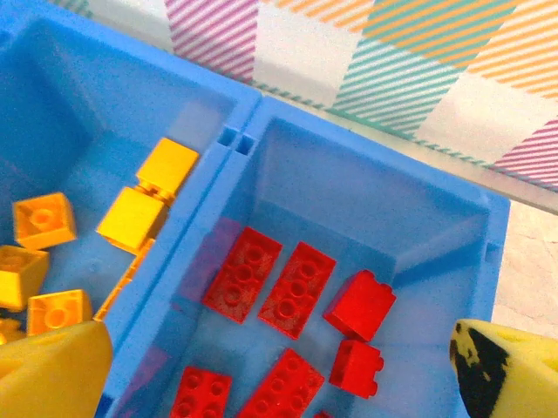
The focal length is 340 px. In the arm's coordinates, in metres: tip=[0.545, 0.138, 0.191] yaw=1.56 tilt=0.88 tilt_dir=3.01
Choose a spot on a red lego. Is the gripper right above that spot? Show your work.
Red lego: pixel (233, 292)
Spot straight below the gripper: (245, 352)
Gap right in the picture ≈ -0.010 m
Gap up in the picture ≈ 0.038 m
Picture right, in the arm's axes = (cos(yaw), sin(yaw)) = (cos(1.56), sin(1.56)) = (0.011, 1.000)
Picture up, in the arm's axes = (-sin(yaw), cos(yaw)) = (-1.000, 0.011)
Move = gap right * picture right + gap up * picture up = -0.010 * (0.011, 1.000) + 0.038 * (-1.000, 0.011) = (-0.038, -0.010) m
Goal = tip + move = (0.545, 0.138) + (-0.038, -0.010) = (0.507, 0.128) m
Length of the move = sqrt((-0.038)^2 + (-0.010)^2) = 0.039 m
Lined up (within 0.02 m)? 0.039 >= 0.02, so no
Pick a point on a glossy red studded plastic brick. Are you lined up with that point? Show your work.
Glossy red studded plastic brick: pixel (289, 304)
Spot straight below the gripper: (245, 352)
Gap right in the picture ≈ 0.030 m
Gap up in the picture ≈ 0.030 m
Picture right, in the arm's axes = (cos(yaw), sin(yaw)) = (cos(1.56), sin(1.56)) = (0.011, 1.000)
Picture up, in the arm's axes = (-sin(yaw), cos(yaw)) = (-1.000, 0.011)
Move = gap right * picture right + gap up * picture up = 0.030 * (0.011, 1.000) + 0.030 * (-1.000, 0.011) = (-0.030, 0.030) m
Goal = tip + move = (0.545, 0.138) + (-0.030, 0.030) = (0.515, 0.168) m
Length of the move = sqrt((-0.030)^2 + 0.030^2) = 0.042 m
Lined up (within 0.02 m)? 0.042 >= 0.02, so no
